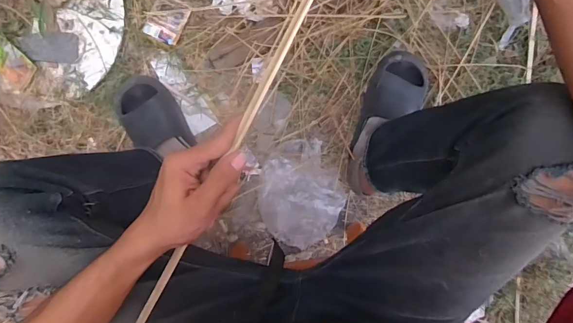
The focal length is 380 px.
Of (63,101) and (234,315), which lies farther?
(63,101)

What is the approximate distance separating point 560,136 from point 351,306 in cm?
32.1

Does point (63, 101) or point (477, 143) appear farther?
point (63, 101)

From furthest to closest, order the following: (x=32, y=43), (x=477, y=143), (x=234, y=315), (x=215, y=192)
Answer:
(x=32, y=43)
(x=234, y=315)
(x=477, y=143)
(x=215, y=192)

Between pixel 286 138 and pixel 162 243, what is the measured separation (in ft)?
1.69

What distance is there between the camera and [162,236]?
1.162 ft

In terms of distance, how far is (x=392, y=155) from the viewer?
0.67 m

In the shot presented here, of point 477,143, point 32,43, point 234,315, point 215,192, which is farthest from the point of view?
point 32,43

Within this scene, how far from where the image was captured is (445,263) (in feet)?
1.41

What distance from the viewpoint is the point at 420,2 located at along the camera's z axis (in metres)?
0.77

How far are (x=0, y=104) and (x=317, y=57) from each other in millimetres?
668

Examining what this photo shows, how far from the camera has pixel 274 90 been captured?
0.81 m

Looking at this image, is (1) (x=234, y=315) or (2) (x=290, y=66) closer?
(1) (x=234, y=315)

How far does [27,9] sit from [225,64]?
1.324 ft

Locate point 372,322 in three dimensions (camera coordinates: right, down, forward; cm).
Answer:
(11.6, 21.7, 51.0)

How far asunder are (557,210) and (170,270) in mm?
382

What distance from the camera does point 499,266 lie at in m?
0.40

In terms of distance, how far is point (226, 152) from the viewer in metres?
0.37

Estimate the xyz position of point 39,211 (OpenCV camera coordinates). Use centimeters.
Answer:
(-25.1, 5.1, 38.7)

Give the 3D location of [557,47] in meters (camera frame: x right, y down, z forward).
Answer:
(0.237, -0.099, 0.327)

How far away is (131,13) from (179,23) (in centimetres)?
9.5

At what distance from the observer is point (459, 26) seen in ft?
2.61

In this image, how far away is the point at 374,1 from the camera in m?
0.79
